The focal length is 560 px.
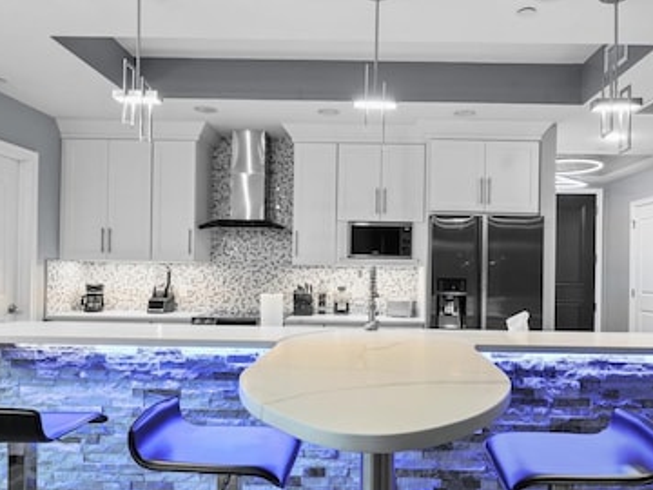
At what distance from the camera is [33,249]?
4.54 m

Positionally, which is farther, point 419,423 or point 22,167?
point 22,167

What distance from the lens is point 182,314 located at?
4830 mm

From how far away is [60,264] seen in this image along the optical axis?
4985mm

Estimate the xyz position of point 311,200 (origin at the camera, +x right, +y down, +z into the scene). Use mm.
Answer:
(-115, -368, 4772)

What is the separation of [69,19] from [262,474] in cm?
249

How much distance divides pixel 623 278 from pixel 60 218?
6.08 meters

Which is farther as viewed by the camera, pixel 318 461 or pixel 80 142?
pixel 80 142

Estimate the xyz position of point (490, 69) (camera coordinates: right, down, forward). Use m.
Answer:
(1.18, -1.24, 3.99)

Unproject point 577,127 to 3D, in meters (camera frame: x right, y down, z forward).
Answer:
(2.03, -0.94, 4.43)

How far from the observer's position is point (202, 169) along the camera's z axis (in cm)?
500

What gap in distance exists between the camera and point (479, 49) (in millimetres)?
3771

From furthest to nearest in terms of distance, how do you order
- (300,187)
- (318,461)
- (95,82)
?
(300,187) → (95,82) → (318,461)

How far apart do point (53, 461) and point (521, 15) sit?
2779 millimetres

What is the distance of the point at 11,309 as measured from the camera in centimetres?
439

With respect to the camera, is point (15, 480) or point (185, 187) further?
point (185, 187)

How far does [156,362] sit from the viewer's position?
7.32 feet

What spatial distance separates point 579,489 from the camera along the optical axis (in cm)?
203

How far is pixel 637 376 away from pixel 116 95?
2429 mm

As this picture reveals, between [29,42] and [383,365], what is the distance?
2.87 metres

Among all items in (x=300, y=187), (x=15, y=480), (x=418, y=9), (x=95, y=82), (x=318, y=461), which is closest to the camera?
(x=15, y=480)

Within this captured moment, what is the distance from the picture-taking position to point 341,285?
5097 mm

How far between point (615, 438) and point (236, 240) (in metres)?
4.09
